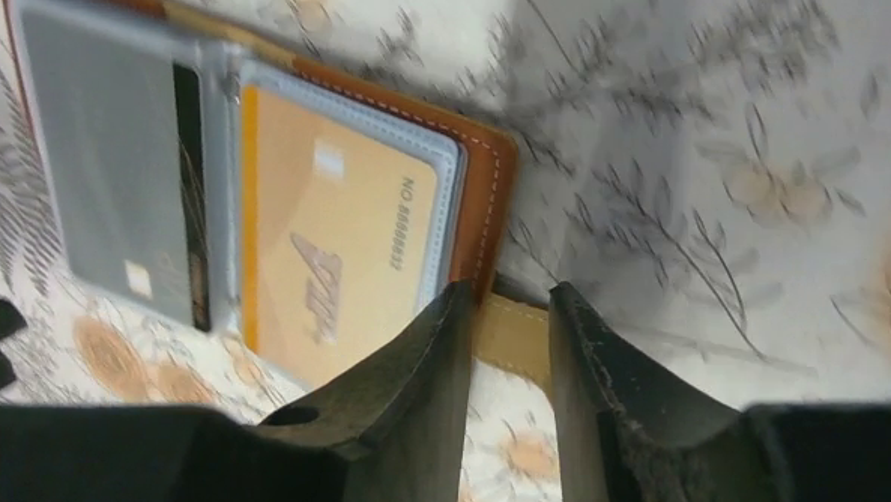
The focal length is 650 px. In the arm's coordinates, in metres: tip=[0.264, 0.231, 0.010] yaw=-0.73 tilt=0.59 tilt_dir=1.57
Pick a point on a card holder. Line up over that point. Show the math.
Card holder: pixel (489, 188)
Where the gripper would land: (522, 281)
Offset right in the image ≈ -0.005 m
Offset up in the image ≈ 0.026 m
Image right, in the arm's axes = (cos(yaw), sin(yaw)) = (cos(-0.73), sin(-0.73)) = (0.745, -0.667)
Image up, in the arm's axes = (-sin(yaw), cos(yaw)) = (0.667, 0.745)
Move = offset right × image right + offset up × image up = -0.005 × (0.745, -0.667) + 0.026 × (0.667, 0.745) = (0.014, 0.023) m
Goal = tip + move = (0.264, 0.231) + (0.014, 0.023) = (0.278, 0.254) m
Distance to move = √(0.014² + 0.023²) = 0.027 m
Lined up to begin with (within 0.02 m)? 0.027 ≥ 0.02, so no
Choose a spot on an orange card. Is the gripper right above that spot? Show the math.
Orange card: pixel (338, 244)
Where the gripper would land: (522, 281)
Offset right in the image ≈ -0.043 m
Offset up in the image ≈ 0.007 m
Image right, in the arm's axes = (cos(yaw), sin(yaw)) = (cos(-0.73), sin(-0.73)) = (0.745, -0.667)
Image up, in the arm's axes = (-sin(yaw), cos(yaw)) = (0.667, 0.745)
Move = offset right × image right + offset up × image up = -0.043 × (0.745, -0.667) + 0.007 × (0.667, 0.745) = (-0.027, 0.034) m
Goal = tip + move = (0.264, 0.231) + (-0.027, 0.034) = (0.237, 0.265) m
Distance to move = √((-0.027)² + 0.034²) = 0.043 m
Lined up (within 0.02 m)? 0.043 ≥ 0.02, so no
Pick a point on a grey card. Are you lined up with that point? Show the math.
Grey card: pixel (110, 166)
Where the gripper would land: (522, 281)
Offset right in the image ≈ -0.116 m
Offset up in the image ≈ 0.018 m
Image right, in the arm's axes = (cos(yaw), sin(yaw)) = (cos(-0.73), sin(-0.73)) = (0.745, -0.667)
Image up, in the arm's axes = (-sin(yaw), cos(yaw)) = (0.667, 0.745)
Move = offset right × image right + offset up × image up = -0.116 × (0.745, -0.667) + 0.018 × (0.667, 0.745) = (-0.074, 0.091) m
Goal = tip + move = (0.264, 0.231) + (-0.074, 0.091) = (0.190, 0.322) m
Distance to move = √((-0.074)² + 0.091²) = 0.117 m
Lined up (within 0.02 m)? 0.117 ≥ 0.02, so no
